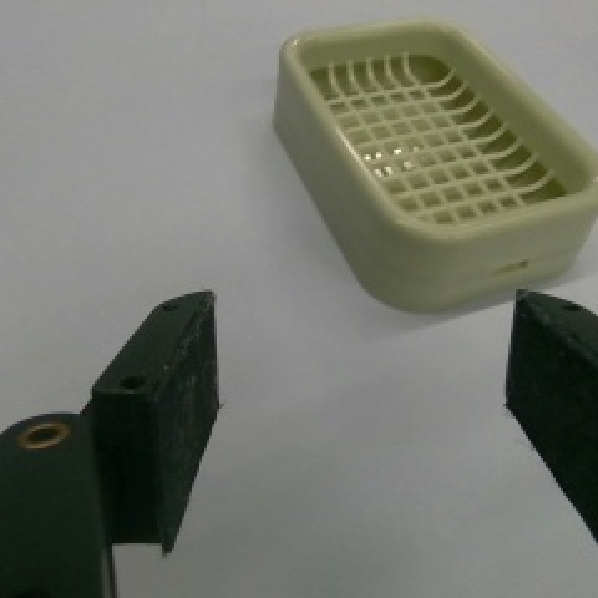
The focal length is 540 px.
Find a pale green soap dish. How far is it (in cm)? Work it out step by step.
Position in the image: (459, 183)
Endpoints: (322, 214), (532, 95)
Size in pixels = sqrt((532 - 322)^2 + (214 - 95)^2) = 241 px
Actual size: about 9.1 cm
Depth = focal length * actual size / size in pixels = 540 * 9.1 / 241 = 20.4 cm
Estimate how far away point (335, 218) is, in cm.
18.9
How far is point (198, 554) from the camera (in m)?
0.129
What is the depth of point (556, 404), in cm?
8.5
